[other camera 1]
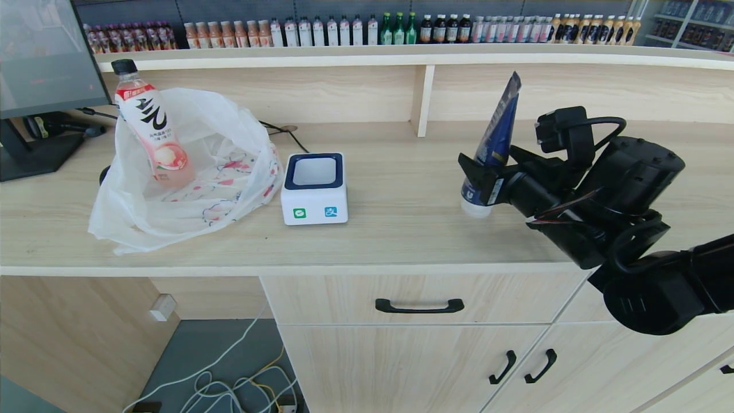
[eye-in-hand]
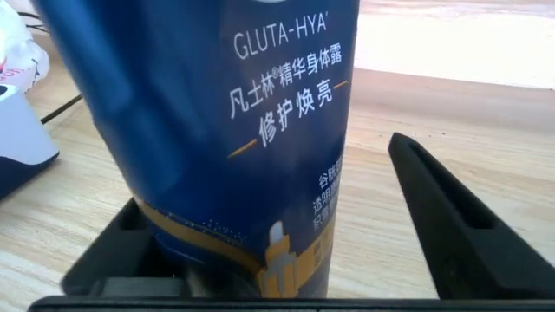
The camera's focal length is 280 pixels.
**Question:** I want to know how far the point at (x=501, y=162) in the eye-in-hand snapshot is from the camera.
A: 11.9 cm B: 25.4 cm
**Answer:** B: 25.4 cm

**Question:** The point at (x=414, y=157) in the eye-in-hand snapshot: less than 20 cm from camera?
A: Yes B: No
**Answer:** A: Yes

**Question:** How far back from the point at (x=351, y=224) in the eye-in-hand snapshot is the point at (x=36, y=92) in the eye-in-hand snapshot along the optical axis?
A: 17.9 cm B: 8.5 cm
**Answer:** A: 17.9 cm

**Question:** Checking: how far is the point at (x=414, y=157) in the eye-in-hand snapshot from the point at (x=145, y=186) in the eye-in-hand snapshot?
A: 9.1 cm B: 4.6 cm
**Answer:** A: 9.1 cm

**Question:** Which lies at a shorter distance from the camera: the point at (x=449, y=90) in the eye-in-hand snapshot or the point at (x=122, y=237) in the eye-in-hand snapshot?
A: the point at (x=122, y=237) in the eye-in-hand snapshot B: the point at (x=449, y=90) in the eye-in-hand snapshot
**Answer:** A: the point at (x=122, y=237) in the eye-in-hand snapshot

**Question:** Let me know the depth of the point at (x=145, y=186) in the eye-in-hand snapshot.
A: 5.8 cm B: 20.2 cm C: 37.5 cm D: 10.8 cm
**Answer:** A: 5.8 cm

